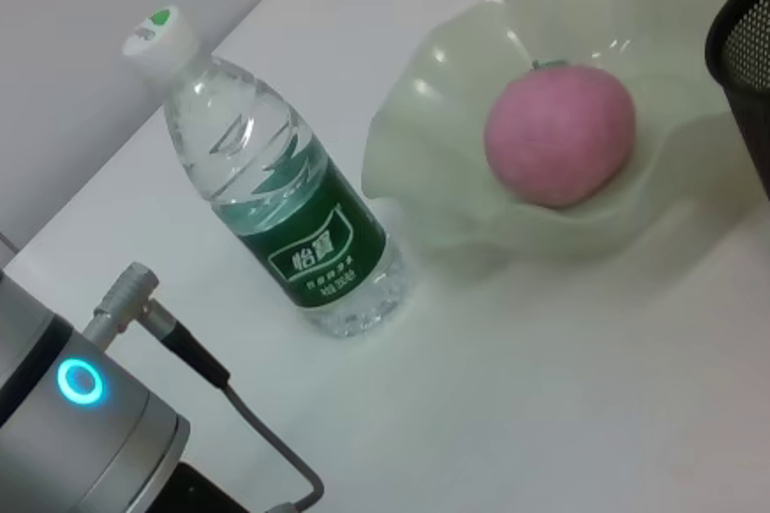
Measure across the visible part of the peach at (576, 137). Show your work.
Physical size: about 6.7 cm
Endpoints: (483, 137), (635, 137)
Size in pixels = 635 - 483 = 152 px
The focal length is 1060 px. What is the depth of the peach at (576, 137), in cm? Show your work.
Depth = focal length * physical size / size in pixels = 1060 * 6.7 / 152 = 46.7 cm
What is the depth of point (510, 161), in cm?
49.1
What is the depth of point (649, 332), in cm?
43.6
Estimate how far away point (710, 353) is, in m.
0.411
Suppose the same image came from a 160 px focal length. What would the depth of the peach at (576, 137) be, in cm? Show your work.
Depth = focal length * physical size / size in pixels = 160 * 6.7 / 152 = 7.1 cm
